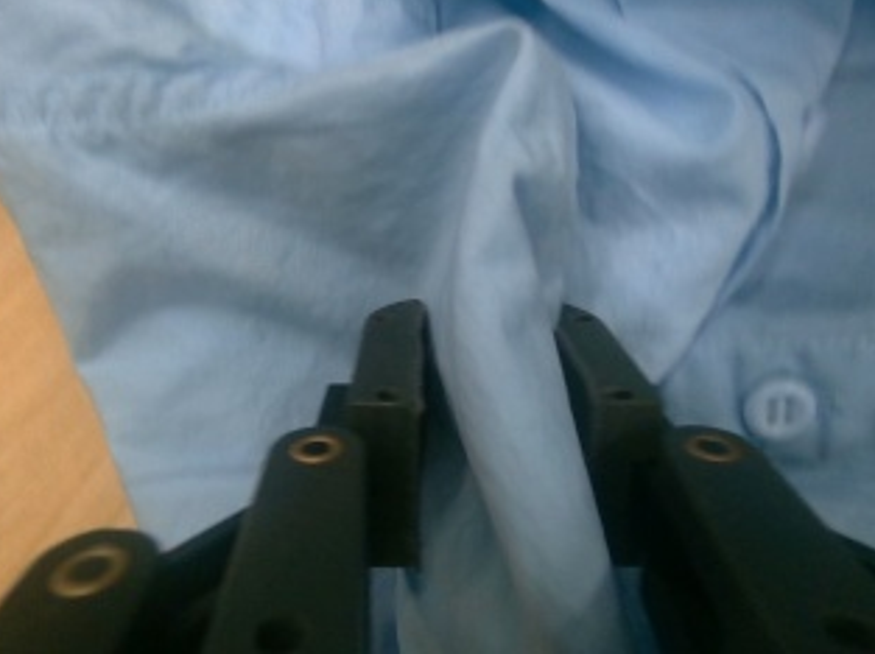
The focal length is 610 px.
Input: How wide is the white button, so I know how far to open the claw (m)? Tell me briefly.
Output: That'd be about 0.011m.
Input: How far is the white button from me, looking through this camera (m)? Tell me briefly.
Output: 0.096m.
